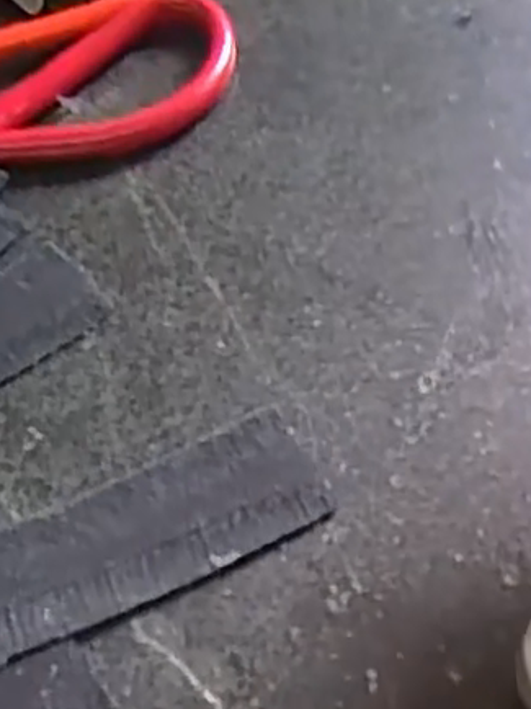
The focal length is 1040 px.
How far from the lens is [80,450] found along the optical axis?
25.8cm

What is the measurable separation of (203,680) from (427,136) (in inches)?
7.04

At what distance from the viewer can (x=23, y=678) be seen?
0.22 metres

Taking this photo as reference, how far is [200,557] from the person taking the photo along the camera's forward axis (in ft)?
0.78

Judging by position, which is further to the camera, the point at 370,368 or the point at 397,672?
the point at 370,368

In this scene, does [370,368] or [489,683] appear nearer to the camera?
[489,683]

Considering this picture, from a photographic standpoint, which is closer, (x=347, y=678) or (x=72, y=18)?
(x=347, y=678)

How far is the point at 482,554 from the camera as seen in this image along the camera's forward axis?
238mm

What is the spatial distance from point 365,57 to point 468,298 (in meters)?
0.10

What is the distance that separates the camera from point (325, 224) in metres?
0.30

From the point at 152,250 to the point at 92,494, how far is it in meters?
0.08

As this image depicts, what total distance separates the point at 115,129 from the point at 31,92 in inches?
1.19

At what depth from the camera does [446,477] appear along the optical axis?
25.0 centimetres

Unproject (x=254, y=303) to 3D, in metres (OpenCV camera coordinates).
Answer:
(-0.003, -0.014, 0.283)

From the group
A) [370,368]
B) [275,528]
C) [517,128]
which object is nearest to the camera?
[275,528]

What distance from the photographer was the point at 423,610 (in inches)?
9.05

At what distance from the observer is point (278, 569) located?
23.7cm

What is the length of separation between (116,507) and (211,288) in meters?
0.07

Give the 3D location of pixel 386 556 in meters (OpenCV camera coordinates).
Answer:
(0.028, 0.047, 0.238)

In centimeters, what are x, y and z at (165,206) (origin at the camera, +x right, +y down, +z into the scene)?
(-2.9, -4.3, 30.6)

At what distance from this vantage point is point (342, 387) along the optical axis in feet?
0.87

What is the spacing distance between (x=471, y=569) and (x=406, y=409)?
0.04m

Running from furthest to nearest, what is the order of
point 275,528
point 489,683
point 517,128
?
point 517,128 → point 275,528 → point 489,683
